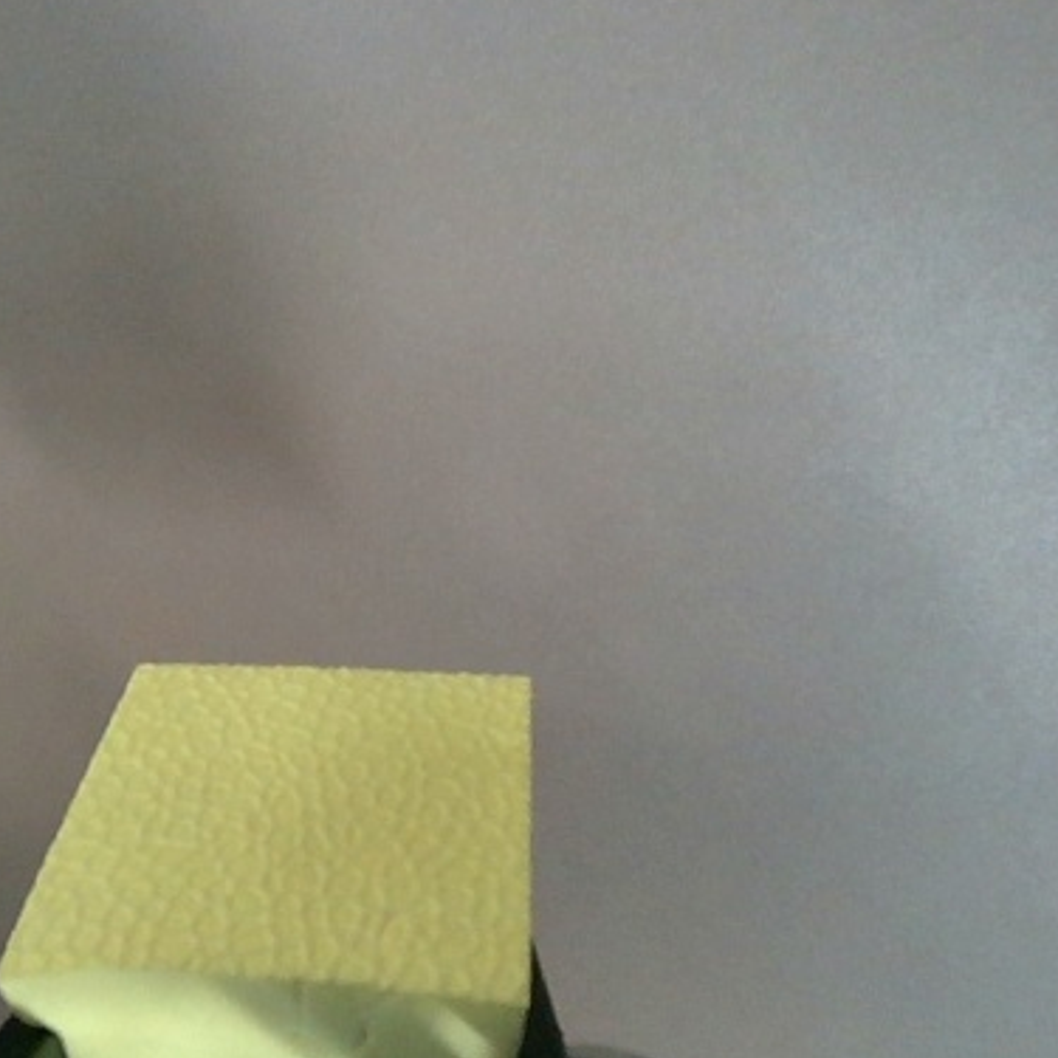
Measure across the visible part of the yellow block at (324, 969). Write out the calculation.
Real size ≈ 5.8 cm
Edge pixels: (1, 969), (529, 969)
Size in pixels = 529 − 1 = 528 px
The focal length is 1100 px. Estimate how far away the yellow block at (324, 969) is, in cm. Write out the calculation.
Distance from the camera = focal length × real size ÷ size in pixels = 1100 × 5.8 ÷ 528 = 12.1 cm
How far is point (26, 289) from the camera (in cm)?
28.6
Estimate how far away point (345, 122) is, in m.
0.257
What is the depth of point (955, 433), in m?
0.271
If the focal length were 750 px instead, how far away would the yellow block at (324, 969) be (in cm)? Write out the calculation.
Distance from the camera = focal length × real size ÷ size in pixels = 750 × 5.8 ÷ 528 = 8.2 cm
